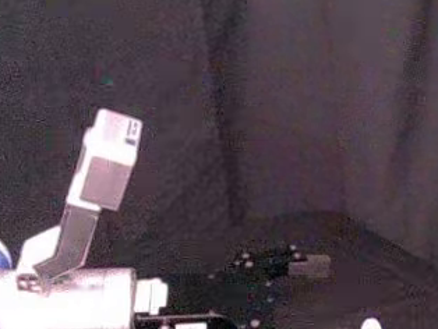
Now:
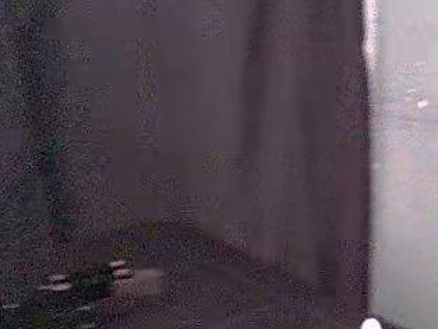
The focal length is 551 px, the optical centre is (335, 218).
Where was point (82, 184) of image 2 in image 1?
[256, 172]
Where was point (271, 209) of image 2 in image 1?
[423, 204]
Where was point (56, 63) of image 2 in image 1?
[241, 64]
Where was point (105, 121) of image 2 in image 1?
[278, 116]
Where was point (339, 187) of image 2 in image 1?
out of view
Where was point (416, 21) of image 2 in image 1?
out of view
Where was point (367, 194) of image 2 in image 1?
out of view
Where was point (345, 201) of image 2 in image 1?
out of view
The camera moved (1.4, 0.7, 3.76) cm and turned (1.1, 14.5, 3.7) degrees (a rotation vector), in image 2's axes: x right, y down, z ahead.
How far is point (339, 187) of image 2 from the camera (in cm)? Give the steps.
In image 1: out of view, so can't triangulate
Depth ≈ 93.5 cm
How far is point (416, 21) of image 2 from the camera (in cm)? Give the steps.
In image 1: out of view, so can't triangulate
Depth ≈ 82.4 cm
